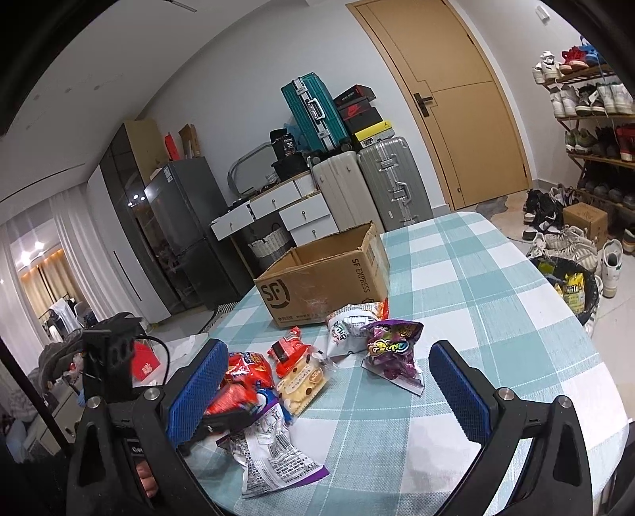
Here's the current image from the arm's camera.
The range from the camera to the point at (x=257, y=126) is 80.5 inches.
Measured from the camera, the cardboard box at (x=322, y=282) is 15.3 inches away.
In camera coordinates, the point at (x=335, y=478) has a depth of 6.9 inches.
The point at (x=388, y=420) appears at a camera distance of 8.5 inches.
